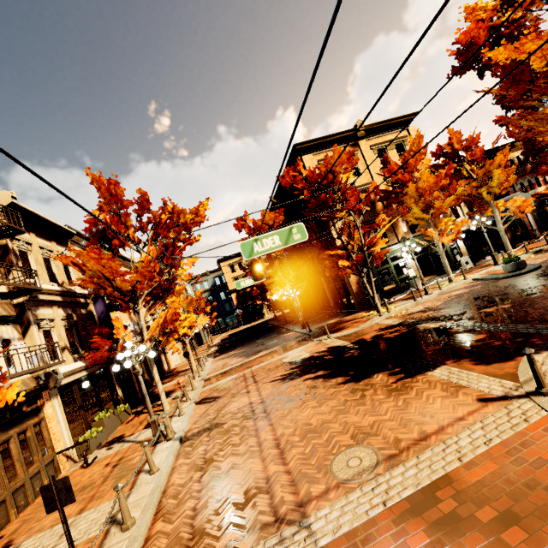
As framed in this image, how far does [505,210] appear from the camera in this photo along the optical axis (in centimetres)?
2064

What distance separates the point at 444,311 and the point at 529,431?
9.59 metres

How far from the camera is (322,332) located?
18.6 meters

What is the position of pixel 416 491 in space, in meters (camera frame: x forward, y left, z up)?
(4.14, -2.16, -3.28)

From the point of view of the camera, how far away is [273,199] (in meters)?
31.7

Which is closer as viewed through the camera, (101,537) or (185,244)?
(101,537)

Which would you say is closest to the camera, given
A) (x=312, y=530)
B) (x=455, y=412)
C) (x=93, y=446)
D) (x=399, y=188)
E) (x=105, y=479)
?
(x=312, y=530)

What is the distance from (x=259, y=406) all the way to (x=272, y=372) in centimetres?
391

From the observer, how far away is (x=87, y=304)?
52.3ft

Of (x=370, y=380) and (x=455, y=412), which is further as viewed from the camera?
(x=370, y=380)

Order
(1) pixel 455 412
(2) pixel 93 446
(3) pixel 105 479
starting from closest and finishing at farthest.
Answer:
1. (1) pixel 455 412
2. (3) pixel 105 479
3. (2) pixel 93 446

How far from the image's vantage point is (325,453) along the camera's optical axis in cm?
586

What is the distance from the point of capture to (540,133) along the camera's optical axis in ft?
24.8

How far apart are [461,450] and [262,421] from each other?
5540 mm

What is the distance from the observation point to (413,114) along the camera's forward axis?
77.6 ft

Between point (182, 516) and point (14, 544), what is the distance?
488 centimetres

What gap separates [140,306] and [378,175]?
20.2m

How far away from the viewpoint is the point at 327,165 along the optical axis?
16078mm

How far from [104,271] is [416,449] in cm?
1253

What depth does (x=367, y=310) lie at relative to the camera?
2045 cm

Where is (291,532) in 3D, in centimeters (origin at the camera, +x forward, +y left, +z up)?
(425, -27, -400)

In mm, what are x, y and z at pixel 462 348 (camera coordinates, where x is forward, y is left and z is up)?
(8359, -5760, -2286)

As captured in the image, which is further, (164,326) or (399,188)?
(399,188)
